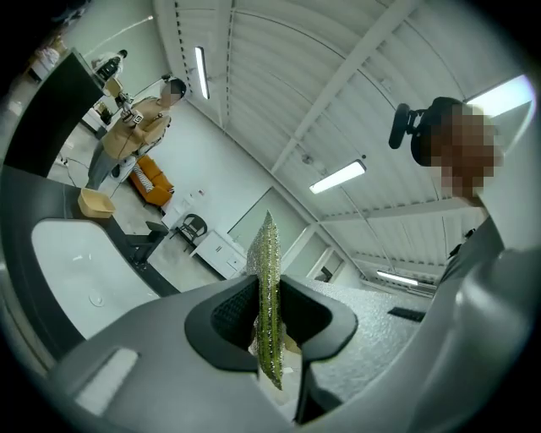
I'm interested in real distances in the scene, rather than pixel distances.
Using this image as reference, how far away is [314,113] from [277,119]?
939mm

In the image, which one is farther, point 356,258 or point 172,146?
point 356,258

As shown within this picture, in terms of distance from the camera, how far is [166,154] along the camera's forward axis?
2775mm

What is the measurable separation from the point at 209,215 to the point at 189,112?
11.179 feet

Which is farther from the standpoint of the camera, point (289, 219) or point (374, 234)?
point (289, 219)

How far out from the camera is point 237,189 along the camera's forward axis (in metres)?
3.325

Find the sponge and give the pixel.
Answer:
(269, 304)

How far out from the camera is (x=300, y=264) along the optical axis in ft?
11.878

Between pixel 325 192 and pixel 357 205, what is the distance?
779 millimetres

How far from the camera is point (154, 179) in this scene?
2.443 metres

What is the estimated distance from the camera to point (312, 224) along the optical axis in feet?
12.527

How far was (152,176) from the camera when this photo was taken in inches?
95.57

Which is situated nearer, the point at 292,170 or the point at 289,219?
the point at 292,170

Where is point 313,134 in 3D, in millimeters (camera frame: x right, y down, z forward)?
(730, -1301, 1863)

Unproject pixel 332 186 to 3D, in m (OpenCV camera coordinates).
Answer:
(1.063, -0.449, 1.986)

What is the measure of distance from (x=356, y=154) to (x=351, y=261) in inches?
154.34

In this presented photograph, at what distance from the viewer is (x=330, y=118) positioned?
4.758 feet

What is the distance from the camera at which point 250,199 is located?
341.5cm
